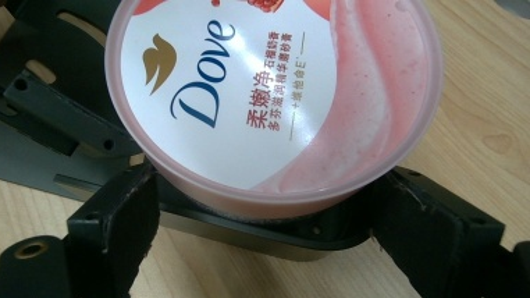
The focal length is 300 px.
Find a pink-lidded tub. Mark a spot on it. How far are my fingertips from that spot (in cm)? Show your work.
Where the fingertips would meet: at (258, 184), depth: about 11.2 cm
Pink-lidded tub: at (274, 93), depth: about 7.1 cm
Forward = object depth - fingertip depth = 7.1 - 11.2 = -4.1 cm
Right of the fingertips: about 0.1 cm
Down from the fingertips: about -2.4 cm
Distance = sqrt(forward^2 + right^2 + down^2) = sqrt((-4.1)^2 + 0.1^2 + (-2.4)^2) = 4.8 cm
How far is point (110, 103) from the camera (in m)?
0.168
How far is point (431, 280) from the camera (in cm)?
7.0
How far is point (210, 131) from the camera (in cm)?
6.8
